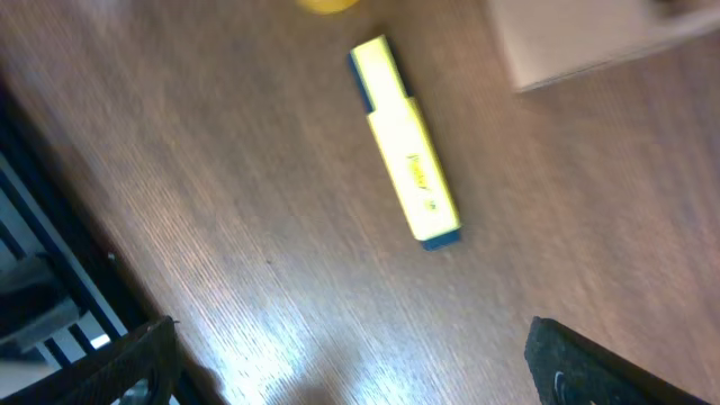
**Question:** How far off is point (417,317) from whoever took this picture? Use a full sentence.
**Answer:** From the viewpoint of this photo, point (417,317) is 0.232 m away.

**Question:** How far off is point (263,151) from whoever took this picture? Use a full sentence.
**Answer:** From the viewpoint of this photo, point (263,151) is 0.219 m away.

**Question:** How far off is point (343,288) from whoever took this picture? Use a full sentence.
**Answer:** From the viewpoint of this photo, point (343,288) is 0.231 m away.

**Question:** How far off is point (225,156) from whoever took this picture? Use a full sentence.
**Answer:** From the viewpoint of this photo, point (225,156) is 0.221 m away.

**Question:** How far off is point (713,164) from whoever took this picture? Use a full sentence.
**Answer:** From the viewpoint of this photo, point (713,164) is 0.207 m away.

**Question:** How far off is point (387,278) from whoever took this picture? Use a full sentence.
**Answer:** From the viewpoint of this photo, point (387,278) is 0.228 m away.

